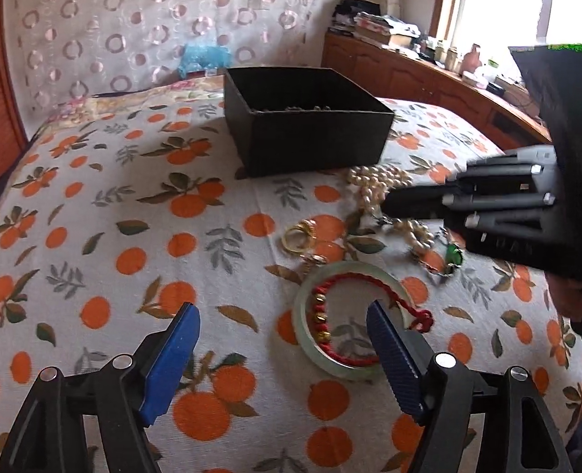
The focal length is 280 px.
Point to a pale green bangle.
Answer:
(312,333)

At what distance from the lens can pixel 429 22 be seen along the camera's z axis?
4.525ft

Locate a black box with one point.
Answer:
[308, 129]

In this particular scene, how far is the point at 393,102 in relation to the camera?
1.298ft

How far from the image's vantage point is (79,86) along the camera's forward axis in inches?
52.29

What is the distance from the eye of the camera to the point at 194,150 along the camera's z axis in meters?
0.238

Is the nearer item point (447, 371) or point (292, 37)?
point (447, 371)

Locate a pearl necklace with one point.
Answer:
[380, 188]

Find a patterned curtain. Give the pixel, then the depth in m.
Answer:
(167, 6), 1.258 m

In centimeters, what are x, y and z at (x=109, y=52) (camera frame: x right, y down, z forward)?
(-122.5, -125.1, 128.7)

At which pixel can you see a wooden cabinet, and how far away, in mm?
(421,79), 1281 mm

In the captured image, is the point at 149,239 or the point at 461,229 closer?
the point at 461,229

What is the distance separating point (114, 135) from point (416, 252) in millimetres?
320

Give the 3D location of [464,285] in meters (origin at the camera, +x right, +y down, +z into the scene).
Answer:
(0.124, 0.035, 0.171)

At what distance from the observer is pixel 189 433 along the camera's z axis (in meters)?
0.097

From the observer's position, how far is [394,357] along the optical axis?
0.083 metres

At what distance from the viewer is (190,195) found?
199 millimetres

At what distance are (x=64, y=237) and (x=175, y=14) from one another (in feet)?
6.615

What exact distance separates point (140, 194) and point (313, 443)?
0.665ft

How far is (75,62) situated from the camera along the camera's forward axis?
1.193 metres

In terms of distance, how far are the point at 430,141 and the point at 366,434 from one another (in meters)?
0.338

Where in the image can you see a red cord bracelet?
(353, 283)
